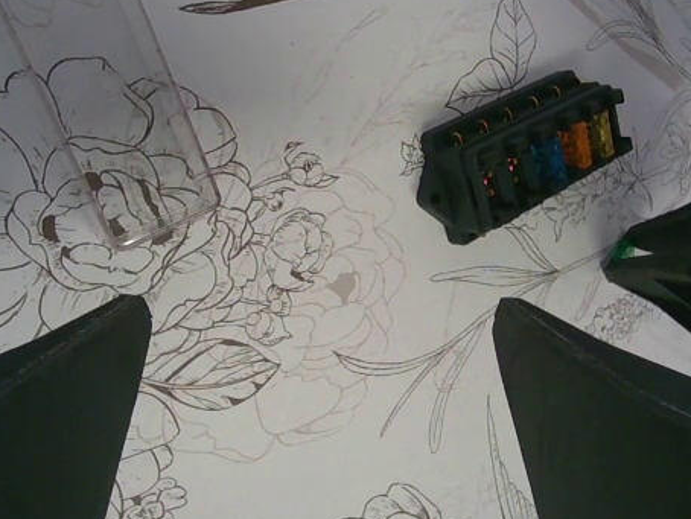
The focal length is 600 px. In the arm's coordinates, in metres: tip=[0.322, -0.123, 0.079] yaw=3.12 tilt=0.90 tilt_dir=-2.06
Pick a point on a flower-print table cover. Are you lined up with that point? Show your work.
Flower-print table cover: pixel (323, 448)
Spot straight below the gripper: (207, 268)
Gap right in the image: about 0.049 m
Gap up in the image: about -0.080 m
Image right, in the arm's axes = (cos(yaw), sin(yaw)) = (cos(3.12), sin(3.12)) = (-1.000, 0.022)
Image up, in the arm's axes = (-sin(yaw), cos(yaw)) = (-0.022, -1.000)
Move = gap right * image right + gap up * image up = 0.049 * (-1.000, 0.022) + (-0.080) * (-0.022, -1.000) = (-0.047, 0.081) m
New position = tip + move = (0.322, -0.123) + (-0.047, 0.081) = (0.275, -0.042) m
Distance to move = sqrt((-0.047)^2 + 0.081^2) = 0.094 m
Lined up (within 0.02 m)? 0.094 >= 0.02, so no
